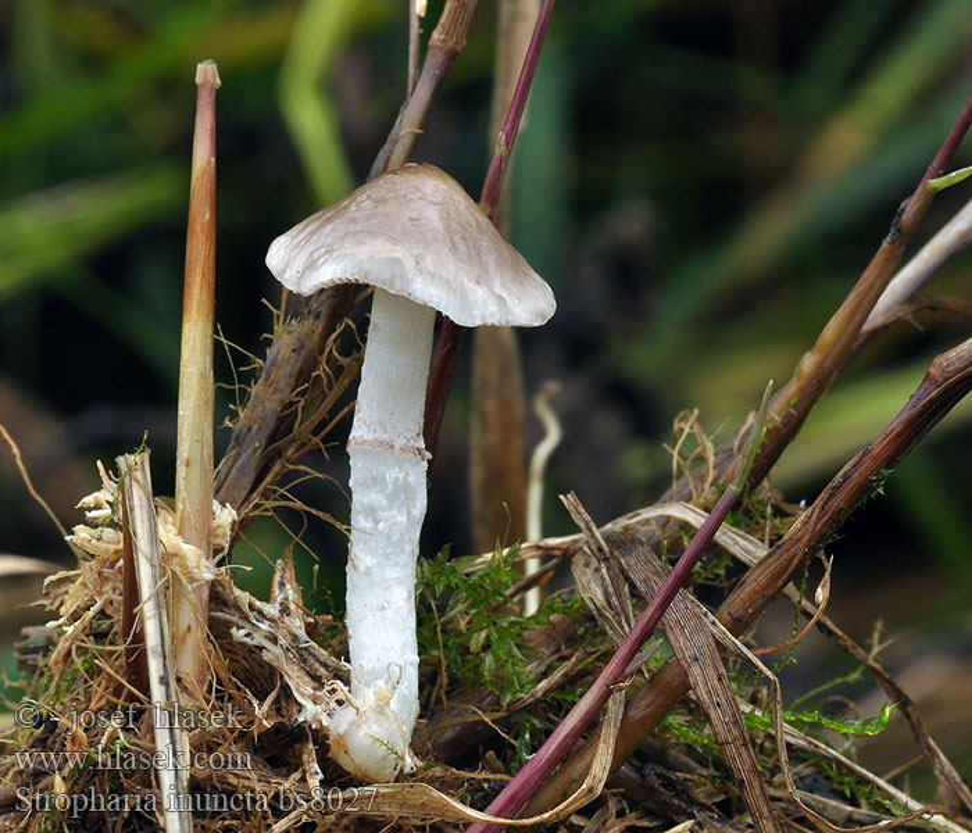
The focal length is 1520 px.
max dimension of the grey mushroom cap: 3 centimetres
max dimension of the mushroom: 6 centimetres
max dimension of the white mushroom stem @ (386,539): 5 centimetres
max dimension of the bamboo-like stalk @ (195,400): 7 centimetres
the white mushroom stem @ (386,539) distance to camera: 16 centimetres
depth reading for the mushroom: 16 centimetres
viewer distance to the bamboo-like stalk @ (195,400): 16 centimetres
